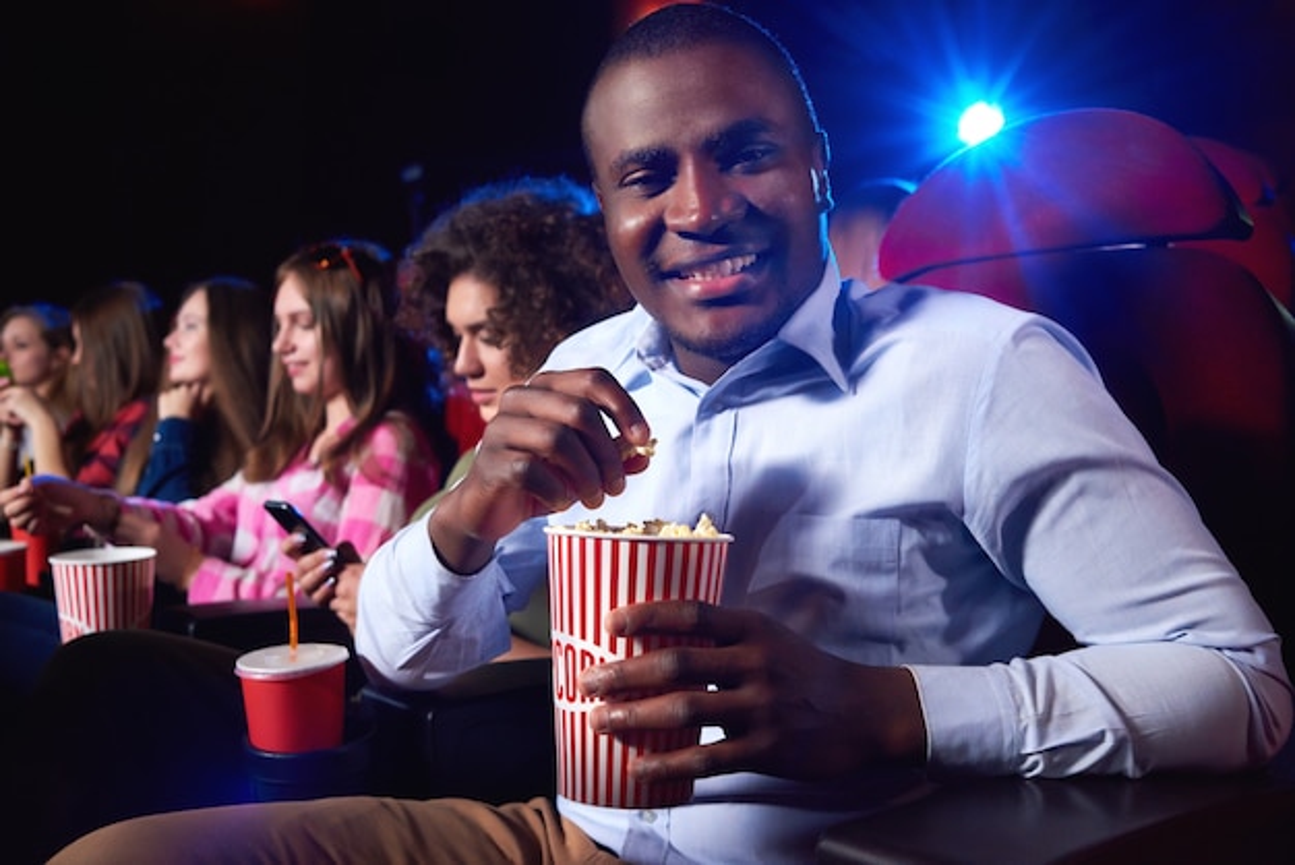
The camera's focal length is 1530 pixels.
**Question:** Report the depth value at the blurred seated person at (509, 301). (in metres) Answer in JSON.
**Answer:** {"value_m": 1.9}

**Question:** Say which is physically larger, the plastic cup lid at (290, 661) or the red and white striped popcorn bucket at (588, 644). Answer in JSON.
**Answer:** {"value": "red and white striped popcorn bucket"}

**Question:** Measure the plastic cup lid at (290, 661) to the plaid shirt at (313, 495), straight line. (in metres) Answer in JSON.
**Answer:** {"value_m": 0.8}

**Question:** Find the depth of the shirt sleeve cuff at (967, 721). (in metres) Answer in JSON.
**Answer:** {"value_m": 1.0}

